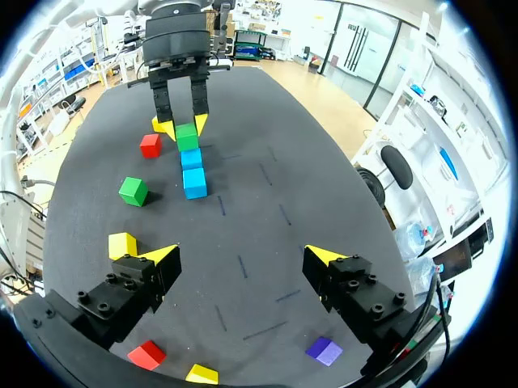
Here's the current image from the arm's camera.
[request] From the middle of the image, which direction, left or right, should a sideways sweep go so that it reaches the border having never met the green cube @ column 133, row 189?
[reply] Right
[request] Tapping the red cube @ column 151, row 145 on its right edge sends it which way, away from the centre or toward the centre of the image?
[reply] Away from the centre
